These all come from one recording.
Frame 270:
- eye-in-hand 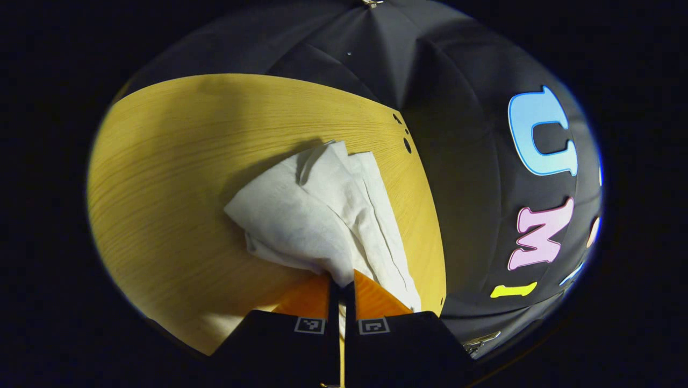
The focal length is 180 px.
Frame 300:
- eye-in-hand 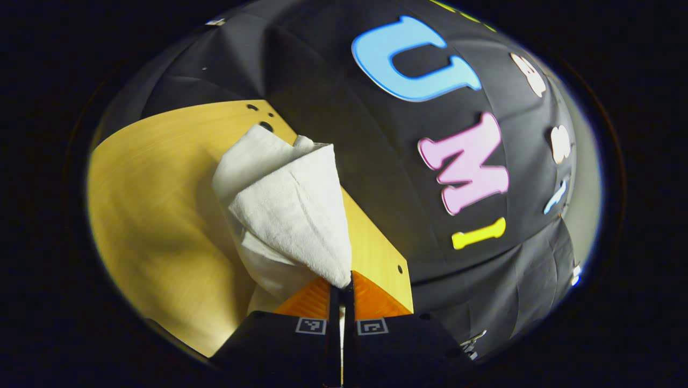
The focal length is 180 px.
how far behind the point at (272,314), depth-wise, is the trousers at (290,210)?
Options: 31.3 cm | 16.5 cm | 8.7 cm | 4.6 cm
4.6 cm
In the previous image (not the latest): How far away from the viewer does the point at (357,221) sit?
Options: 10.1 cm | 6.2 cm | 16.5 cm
16.5 cm
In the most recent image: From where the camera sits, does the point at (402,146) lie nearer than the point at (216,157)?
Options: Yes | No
No
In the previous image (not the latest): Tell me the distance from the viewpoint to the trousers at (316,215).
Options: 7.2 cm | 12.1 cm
12.1 cm
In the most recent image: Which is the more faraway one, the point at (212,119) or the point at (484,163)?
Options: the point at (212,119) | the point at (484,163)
the point at (484,163)
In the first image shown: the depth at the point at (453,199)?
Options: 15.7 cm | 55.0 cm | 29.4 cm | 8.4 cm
55.0 cm
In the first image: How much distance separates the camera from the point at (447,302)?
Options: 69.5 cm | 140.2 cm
69.5 cm
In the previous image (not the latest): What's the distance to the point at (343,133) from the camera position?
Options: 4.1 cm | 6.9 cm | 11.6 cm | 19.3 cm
19.3 cm
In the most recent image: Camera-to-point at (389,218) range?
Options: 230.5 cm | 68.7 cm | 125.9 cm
68.7 cm
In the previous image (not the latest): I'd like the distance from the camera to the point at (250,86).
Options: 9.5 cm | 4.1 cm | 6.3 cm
9.5 cm
